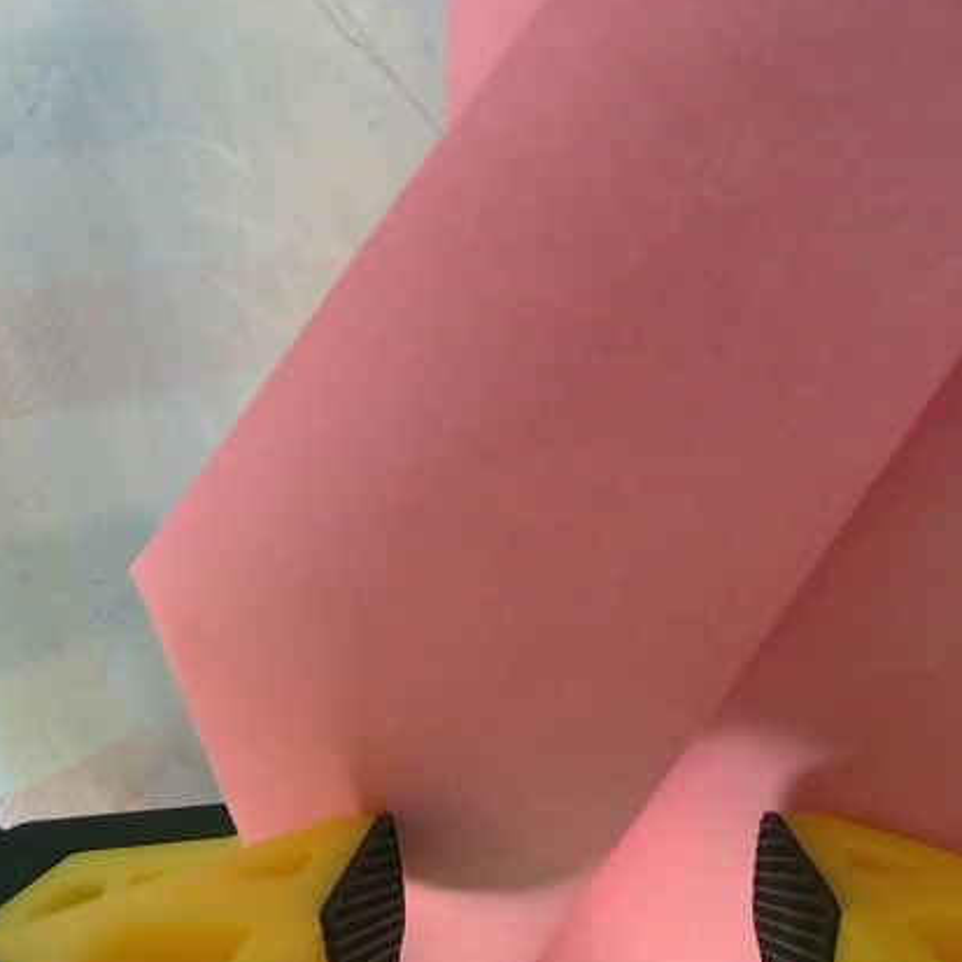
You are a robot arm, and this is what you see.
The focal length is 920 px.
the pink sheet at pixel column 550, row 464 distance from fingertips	4.4 cm
